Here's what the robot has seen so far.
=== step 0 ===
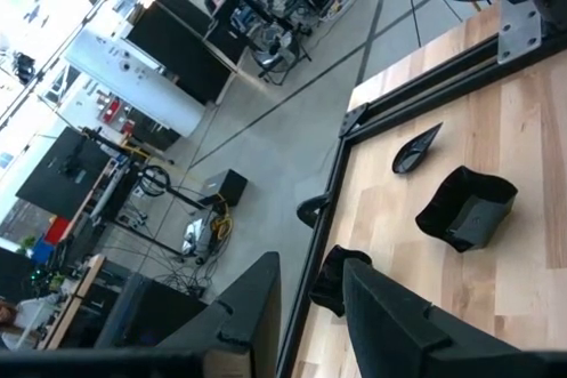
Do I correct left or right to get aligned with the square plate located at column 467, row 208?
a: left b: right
b
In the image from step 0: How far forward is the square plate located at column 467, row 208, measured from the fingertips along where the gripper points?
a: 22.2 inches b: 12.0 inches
b
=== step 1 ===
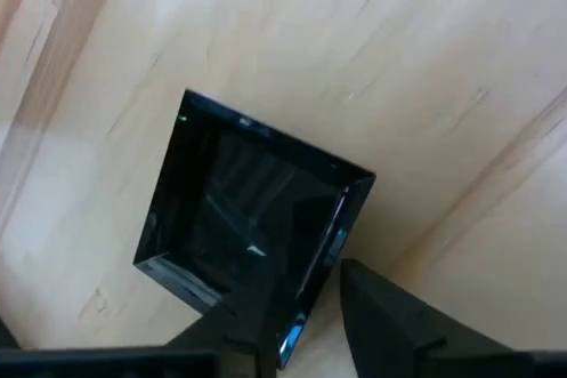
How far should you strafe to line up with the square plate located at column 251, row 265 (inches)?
Left: 0.7 inches
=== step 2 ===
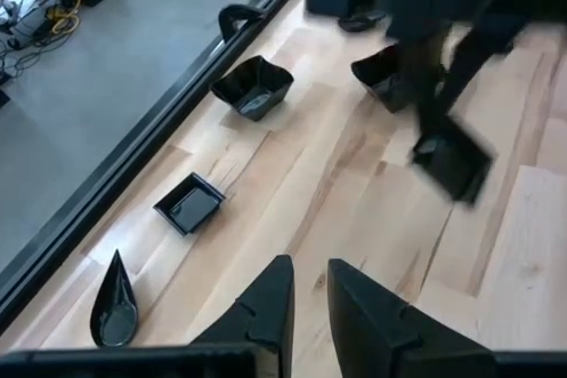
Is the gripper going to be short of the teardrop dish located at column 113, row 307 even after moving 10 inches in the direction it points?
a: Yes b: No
b
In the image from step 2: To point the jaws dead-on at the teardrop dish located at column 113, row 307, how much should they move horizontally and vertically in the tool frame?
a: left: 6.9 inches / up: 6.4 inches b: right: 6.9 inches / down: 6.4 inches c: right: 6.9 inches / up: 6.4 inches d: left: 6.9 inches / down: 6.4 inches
d
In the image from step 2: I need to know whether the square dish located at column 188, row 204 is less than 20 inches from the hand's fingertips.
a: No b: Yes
b
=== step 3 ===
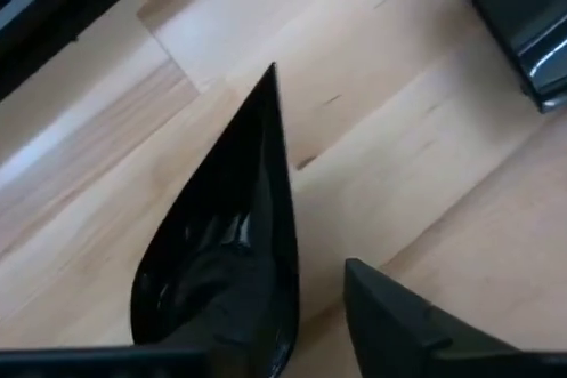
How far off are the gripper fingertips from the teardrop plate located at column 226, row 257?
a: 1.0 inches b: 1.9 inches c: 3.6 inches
a
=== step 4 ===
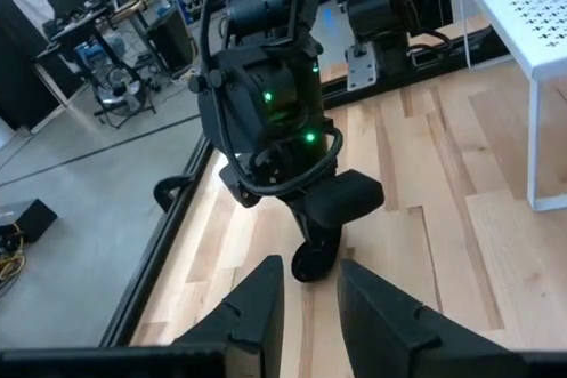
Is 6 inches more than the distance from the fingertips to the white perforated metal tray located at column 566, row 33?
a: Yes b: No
b
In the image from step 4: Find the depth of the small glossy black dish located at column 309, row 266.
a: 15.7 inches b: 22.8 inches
a
